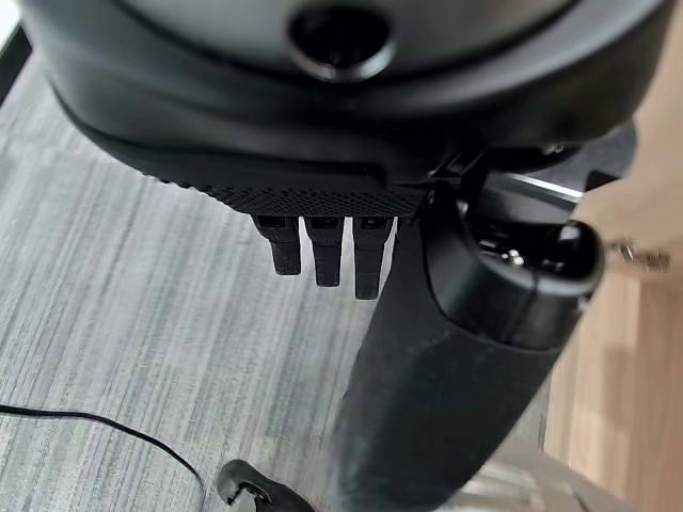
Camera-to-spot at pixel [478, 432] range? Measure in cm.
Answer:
The depth is 7.5 cm.
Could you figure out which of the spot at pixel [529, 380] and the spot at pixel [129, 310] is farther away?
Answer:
The spot at pixel [129, 310], it's more distant.
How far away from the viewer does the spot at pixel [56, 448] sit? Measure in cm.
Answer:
It's 50.3 cm away.
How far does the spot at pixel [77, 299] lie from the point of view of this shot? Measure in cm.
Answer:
Close to 54.7 cm.
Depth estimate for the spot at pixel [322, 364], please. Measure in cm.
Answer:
Around 55.9 cm.
